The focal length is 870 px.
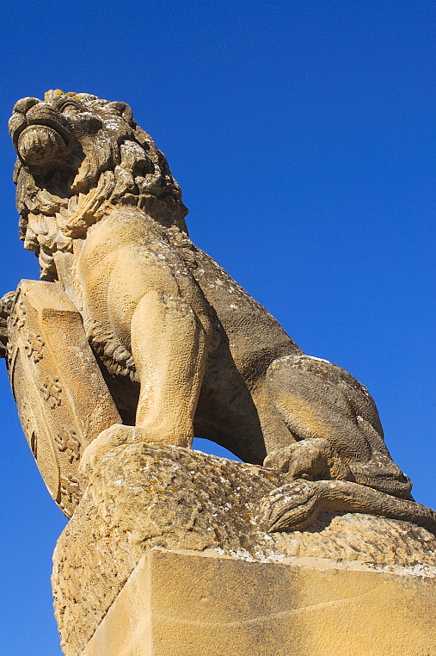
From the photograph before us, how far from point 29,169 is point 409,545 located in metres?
2.89

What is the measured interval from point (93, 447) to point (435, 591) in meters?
1.67

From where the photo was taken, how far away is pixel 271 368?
15.5 ft

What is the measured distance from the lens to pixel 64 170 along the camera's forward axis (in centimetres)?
497

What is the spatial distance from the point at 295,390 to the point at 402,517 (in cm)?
85

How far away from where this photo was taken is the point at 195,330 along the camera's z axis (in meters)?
4.35

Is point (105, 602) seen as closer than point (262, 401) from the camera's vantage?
Yes

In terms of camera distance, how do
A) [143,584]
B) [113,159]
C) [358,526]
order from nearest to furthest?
[143,584], [358,526], [113,159]

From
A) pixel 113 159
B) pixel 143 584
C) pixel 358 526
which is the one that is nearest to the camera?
pixel 143 584

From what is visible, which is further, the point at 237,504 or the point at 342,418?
the point at 342,418

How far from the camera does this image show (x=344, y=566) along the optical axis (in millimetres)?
3774

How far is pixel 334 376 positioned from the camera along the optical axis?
4800mm

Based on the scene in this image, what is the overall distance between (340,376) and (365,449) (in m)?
0.52

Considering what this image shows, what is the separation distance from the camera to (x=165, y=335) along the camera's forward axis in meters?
4.27

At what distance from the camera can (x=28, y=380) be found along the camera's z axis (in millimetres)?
4822

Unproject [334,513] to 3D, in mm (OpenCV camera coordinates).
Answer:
(548, 875, 4104)

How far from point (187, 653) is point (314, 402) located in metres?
1.65

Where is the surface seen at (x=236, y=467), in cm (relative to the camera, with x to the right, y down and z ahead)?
(9, 64, 401)

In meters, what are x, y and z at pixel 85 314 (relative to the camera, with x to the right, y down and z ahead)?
(-0.71, -0.07, 4.69)

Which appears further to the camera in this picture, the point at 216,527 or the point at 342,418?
the point at 342,418

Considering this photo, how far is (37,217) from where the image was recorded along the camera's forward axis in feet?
16.6

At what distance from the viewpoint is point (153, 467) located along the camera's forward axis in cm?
371

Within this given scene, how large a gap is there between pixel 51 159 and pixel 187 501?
2.22 m
